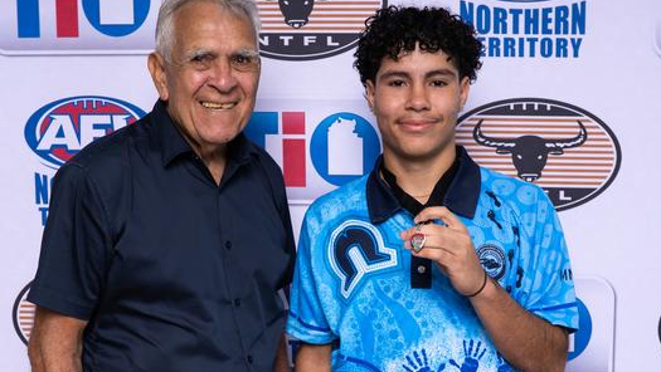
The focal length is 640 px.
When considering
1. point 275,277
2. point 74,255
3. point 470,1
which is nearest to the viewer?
point 74,255

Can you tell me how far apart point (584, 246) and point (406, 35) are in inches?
29.6

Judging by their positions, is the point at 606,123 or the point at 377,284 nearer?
the point at 377,284

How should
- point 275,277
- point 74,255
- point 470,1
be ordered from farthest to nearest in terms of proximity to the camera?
1. point 470,1
2. point 275,277
3. point 74,255

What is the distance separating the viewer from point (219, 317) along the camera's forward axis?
112 centimetres

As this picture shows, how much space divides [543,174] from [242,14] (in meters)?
0.81

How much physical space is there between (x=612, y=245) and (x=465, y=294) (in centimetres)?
69

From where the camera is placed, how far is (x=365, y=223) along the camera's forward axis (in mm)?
1144

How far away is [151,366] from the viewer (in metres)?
1.08

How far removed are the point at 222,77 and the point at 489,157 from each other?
2.33 feet

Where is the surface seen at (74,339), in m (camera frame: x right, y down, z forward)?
(-0.42, 0.25, 1.06)

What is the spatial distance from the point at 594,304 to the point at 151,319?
40.9 inches

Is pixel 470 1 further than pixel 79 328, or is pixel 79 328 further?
pixel 470 1

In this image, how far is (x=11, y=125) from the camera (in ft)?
5.12

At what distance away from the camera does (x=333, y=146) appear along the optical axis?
155 centimetres

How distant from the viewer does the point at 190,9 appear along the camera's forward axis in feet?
3.62

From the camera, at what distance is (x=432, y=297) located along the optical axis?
1.09m

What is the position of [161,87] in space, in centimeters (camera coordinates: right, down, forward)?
(-31, -18, 117)

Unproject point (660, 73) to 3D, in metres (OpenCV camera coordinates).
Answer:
(0.76, -0.26, 1.47)

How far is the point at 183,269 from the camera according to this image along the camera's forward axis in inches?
43.4

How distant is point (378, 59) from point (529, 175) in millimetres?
574

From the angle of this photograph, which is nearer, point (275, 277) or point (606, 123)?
point (275, 277)

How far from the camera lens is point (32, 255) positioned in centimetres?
159
